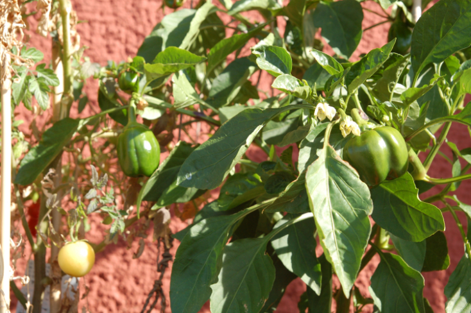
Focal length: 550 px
Operator: wondering how long the green leaf @ (339,213) is
I need it in cm. A rough figure will do.
Robot: 15
Operator: I'd like to know the width of the yellow tomato. I need it in cm. A rough figure will do.
Robot: 5
Operator: How wide is the green bell pepper @ (377,154) where the fingers would close on it, in cm? A rough figure will do.
Robot: 7
Operator: Which is farther away in this picture, the green bell pepper @ (377,154) or the yellow tomato?
Robot: yellow tomato
